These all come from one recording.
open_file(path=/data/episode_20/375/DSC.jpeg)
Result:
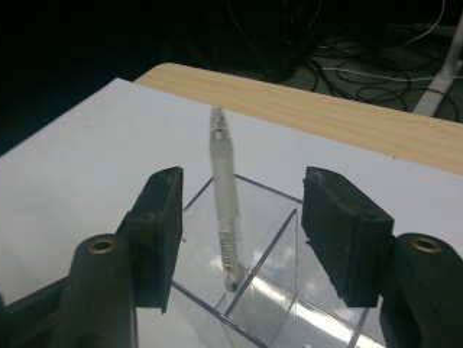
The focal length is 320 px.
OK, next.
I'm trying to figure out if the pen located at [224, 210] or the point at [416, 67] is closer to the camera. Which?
pen located at [224, 210]
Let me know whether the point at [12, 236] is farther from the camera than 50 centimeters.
no
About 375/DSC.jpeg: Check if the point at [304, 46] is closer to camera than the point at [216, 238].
no
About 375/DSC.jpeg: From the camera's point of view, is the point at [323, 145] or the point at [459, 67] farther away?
point at [459, 67]
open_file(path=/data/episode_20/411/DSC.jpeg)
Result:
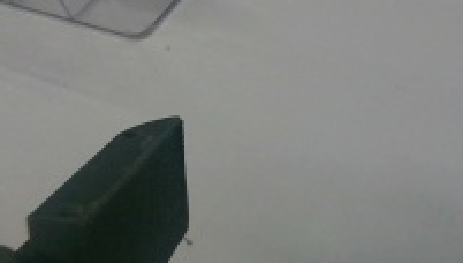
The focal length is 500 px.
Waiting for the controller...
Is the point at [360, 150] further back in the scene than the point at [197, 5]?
no
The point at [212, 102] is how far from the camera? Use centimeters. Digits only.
21.9
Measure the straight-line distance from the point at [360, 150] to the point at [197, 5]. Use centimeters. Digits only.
12.1
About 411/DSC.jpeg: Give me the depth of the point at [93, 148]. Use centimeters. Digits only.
21.8
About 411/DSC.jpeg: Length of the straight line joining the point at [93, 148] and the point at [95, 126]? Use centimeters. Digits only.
1.2
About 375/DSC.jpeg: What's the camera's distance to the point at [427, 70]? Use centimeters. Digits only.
143.5
